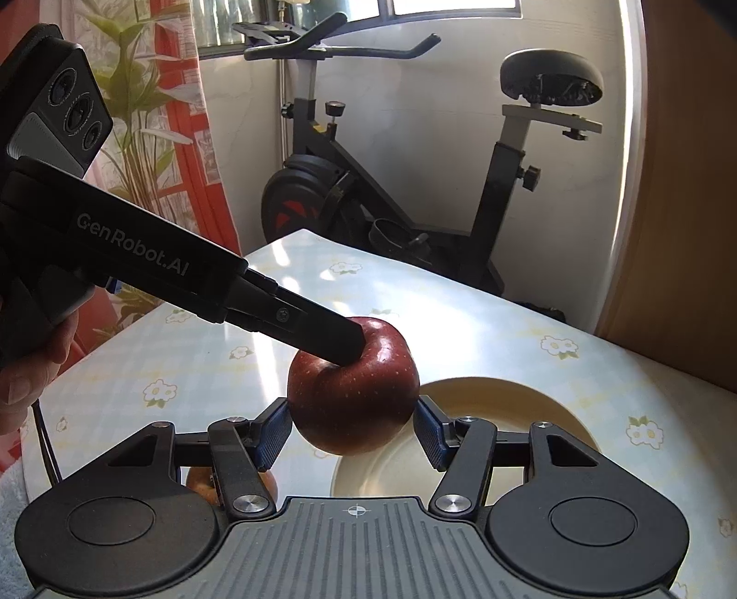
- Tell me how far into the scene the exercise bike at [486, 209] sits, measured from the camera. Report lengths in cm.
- I'd say 69.0 cm.
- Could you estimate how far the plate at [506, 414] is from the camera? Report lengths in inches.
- The depth is 10.1 in.
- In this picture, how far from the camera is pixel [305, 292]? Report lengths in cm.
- Depth: 46.1 cm.
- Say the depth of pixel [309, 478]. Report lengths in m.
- 0.248 m, roughly.
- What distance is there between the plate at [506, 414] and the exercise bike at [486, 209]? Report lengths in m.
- They're about 0.566 m apart.
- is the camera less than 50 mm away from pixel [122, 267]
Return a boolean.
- false
